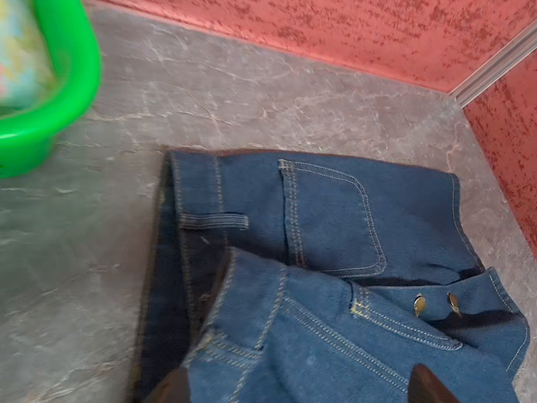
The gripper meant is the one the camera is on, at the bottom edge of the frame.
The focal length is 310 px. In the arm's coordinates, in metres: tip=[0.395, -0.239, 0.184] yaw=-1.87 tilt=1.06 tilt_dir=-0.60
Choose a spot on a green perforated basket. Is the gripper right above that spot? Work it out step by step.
Green perforated basket: pixel (75, 58)
Spot straight below the gripper: (210, 391)
Gap right in the picture: about -0.111 m
Gap up in the picture: about 0.164 m
Picture right, in the arm's axes = (cos(yaw), sin(yaw)) = (cos(-1.87), sin(-1.87)) = (-0.295, -0.956)
Picture up, in the arm's axes = (-sin(yaw), cos(yaw)) = (0.956, -0.295)
Move = gap right * picture right + gap up * picture up = -0.111 * (-0.295, -0.956) + 0.164 * (0.956, -0.295) = (0.190, 0.058) m
Target = tip + move = (0.395, -0.239) + (0.190, 0.058) = (0.585, -0.181) m
Length of the move = sqrt(0.190^2 + 0.058^2) = 0.199 m
Lined up (within 0.02 m)? 0.199 >= 0.02, so no
